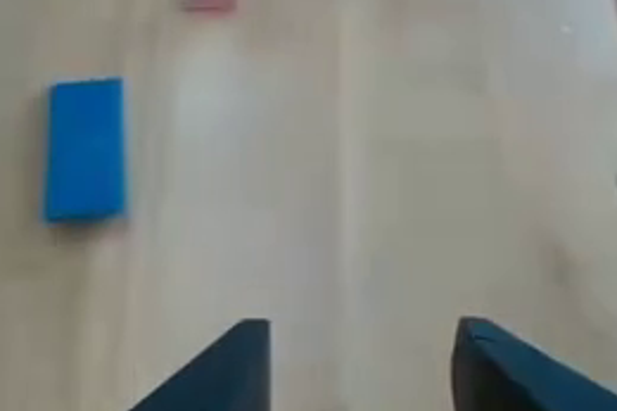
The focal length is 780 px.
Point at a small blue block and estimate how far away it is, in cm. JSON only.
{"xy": [81, 186], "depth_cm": 19.7}
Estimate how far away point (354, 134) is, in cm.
21.4
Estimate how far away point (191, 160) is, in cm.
20.9
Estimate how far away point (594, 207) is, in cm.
20.1
